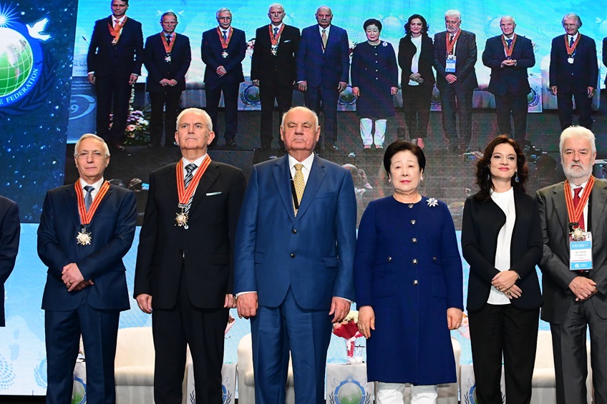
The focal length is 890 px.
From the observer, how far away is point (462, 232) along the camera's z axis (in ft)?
13.1

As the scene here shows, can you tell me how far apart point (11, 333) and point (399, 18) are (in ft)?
13.9

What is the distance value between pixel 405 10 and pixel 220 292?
14.7 ft

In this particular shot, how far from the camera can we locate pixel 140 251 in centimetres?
427

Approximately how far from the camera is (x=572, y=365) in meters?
3.95

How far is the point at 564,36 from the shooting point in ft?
25.1

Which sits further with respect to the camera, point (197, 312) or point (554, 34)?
point (554, 34)

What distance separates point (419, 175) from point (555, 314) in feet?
2.98

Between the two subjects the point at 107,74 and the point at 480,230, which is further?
the point at 107,74

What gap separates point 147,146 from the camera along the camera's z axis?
312 inches

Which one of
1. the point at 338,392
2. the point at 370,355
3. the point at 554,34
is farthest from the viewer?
the point at 554,34

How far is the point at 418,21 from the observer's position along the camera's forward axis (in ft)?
25.6

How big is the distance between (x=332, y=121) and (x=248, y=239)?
3.93m

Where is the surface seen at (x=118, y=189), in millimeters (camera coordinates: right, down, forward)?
(-915, -65, 4600)

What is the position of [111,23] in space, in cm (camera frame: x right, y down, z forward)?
(-166, -156, 798)

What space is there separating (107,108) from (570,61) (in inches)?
161

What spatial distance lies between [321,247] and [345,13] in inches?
170

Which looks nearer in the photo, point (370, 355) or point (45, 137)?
point (370, 355)

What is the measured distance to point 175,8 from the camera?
7.98 m

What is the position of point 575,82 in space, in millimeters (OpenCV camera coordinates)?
(2407, -1058, 7611)

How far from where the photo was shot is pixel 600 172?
7461mm

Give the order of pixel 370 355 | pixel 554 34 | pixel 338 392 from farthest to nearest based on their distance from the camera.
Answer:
pixel 554 34 > pixel 338 392 > pixel 370 355

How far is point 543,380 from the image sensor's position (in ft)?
20.0
